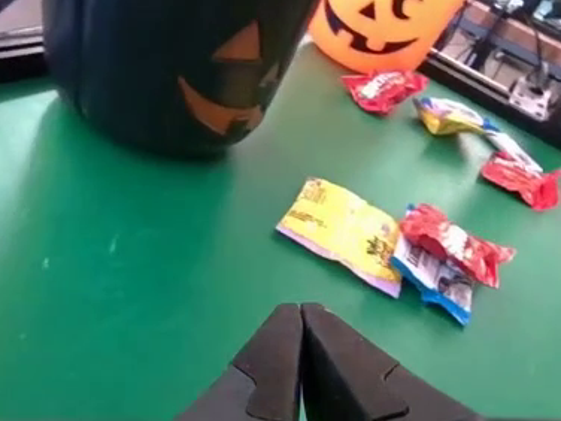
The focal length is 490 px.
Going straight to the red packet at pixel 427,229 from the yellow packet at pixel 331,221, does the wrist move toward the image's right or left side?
Right.

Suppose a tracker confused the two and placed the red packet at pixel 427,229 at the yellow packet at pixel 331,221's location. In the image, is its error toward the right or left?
Left.

